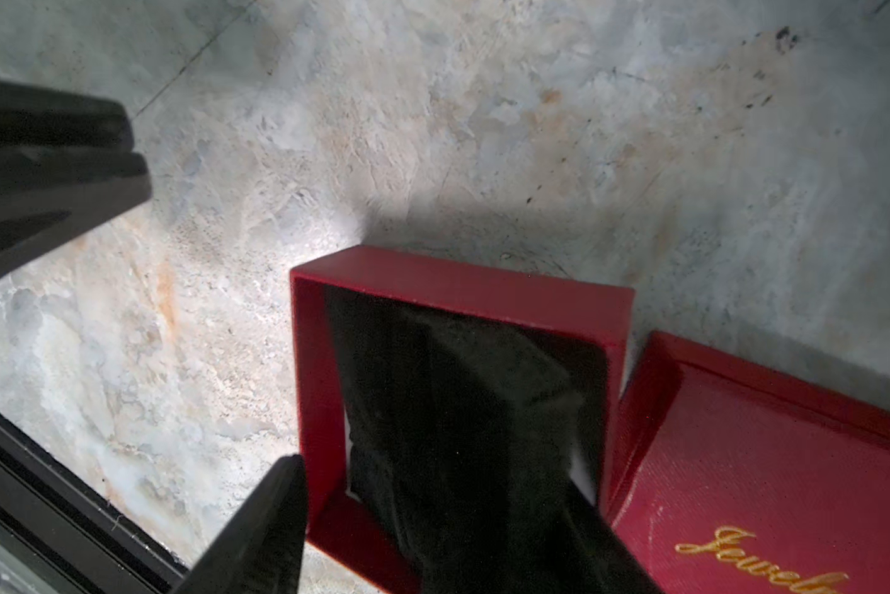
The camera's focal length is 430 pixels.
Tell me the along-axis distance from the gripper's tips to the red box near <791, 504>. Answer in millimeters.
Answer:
6
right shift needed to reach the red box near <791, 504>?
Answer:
yes
